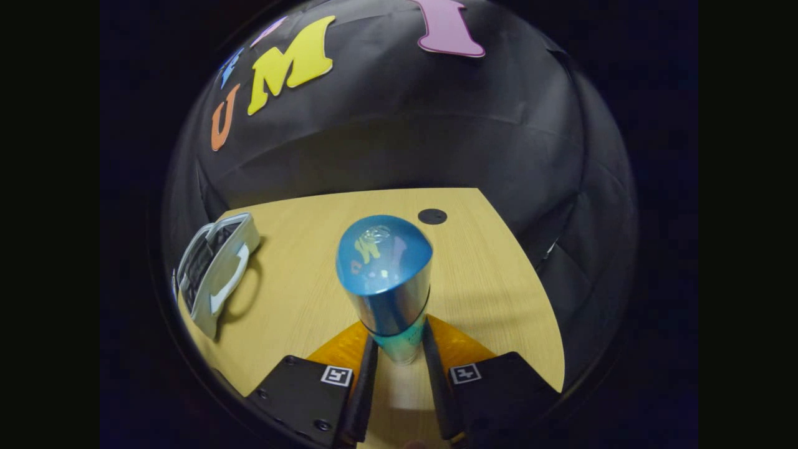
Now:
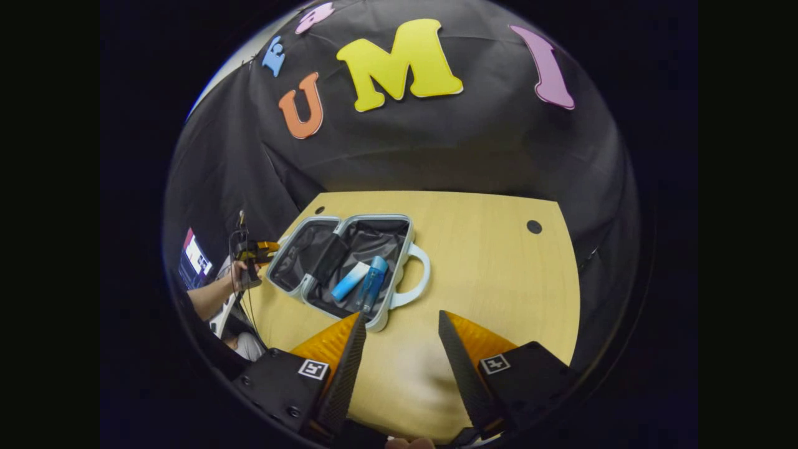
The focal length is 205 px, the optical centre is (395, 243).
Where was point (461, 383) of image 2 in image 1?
on the gripper
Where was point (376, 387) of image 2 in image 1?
out of view
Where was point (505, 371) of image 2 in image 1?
on the gripper
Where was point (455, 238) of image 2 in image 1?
[294, 242]
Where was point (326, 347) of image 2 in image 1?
on the gripper
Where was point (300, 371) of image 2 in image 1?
on the gripper
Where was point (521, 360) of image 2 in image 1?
on the gripper
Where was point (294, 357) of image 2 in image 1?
on the gripper
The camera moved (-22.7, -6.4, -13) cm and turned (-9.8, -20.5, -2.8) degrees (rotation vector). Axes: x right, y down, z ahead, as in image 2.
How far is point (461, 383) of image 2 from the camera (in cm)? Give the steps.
Match in image 1: it moves with the camera, so can't triangulate
Depth ≈ 8.2 cm
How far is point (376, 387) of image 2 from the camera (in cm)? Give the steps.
Match in image 1: out of view, so can't triangulate
Depth ≈ 33.2 cm
